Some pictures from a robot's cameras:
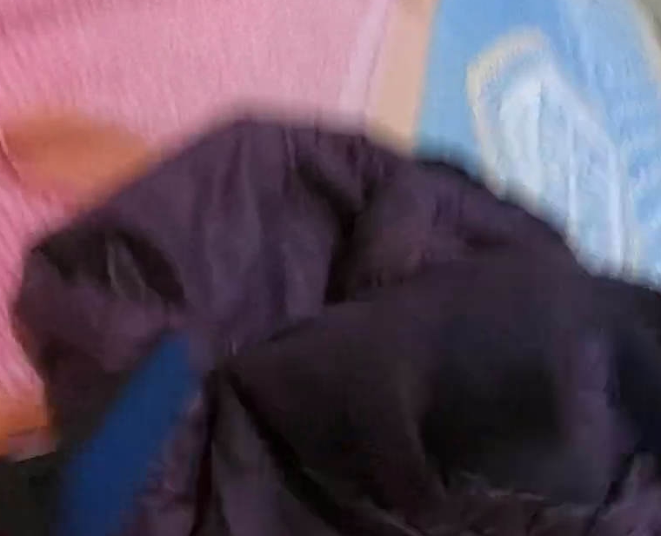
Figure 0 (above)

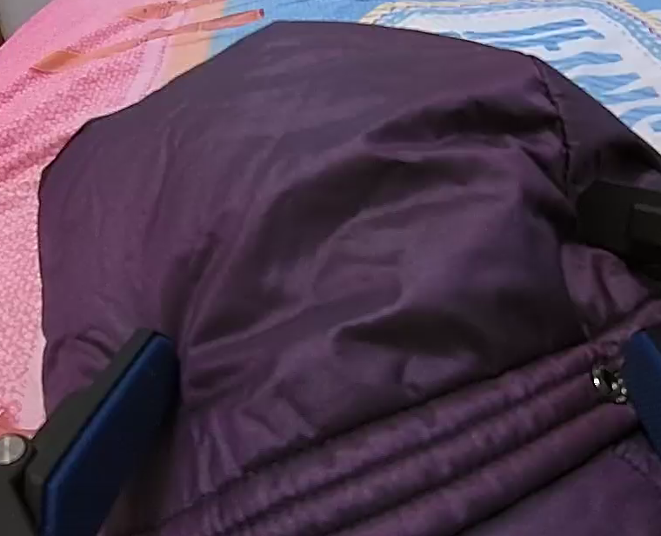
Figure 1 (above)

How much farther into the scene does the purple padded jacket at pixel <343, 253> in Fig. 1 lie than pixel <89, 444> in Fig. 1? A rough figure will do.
Depth difference is 4 centimetres.

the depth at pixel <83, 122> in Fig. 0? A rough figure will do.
18 centimetres.

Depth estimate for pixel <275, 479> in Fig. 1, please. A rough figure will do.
About 10 centimetres.

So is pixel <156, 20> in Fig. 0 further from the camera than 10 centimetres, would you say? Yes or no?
Yes

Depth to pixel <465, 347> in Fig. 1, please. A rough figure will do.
Approximately 11 centimetres.

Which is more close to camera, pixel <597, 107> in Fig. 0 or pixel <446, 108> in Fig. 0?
Should be pixel <446, 108> in Fig. 0.

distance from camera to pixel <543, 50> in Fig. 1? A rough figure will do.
Approximately 32 centimetres.

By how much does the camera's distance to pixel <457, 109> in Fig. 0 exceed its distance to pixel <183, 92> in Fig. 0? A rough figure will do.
It's 14 centimetres farther away.

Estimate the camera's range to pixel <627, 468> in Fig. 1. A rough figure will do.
Somewhere near 10 centimetres.

